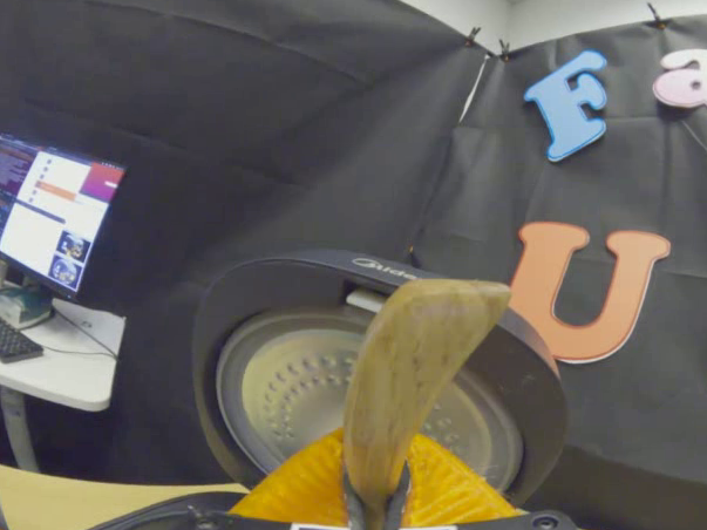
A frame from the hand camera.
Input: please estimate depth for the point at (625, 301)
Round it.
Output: 61 centimetres.
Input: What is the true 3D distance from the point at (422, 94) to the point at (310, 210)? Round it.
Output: 55 centimetres.
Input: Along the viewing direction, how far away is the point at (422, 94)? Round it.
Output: 108 centimetres.
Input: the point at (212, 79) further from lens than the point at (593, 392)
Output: Yes.
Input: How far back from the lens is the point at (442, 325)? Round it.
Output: 9 centimetres.
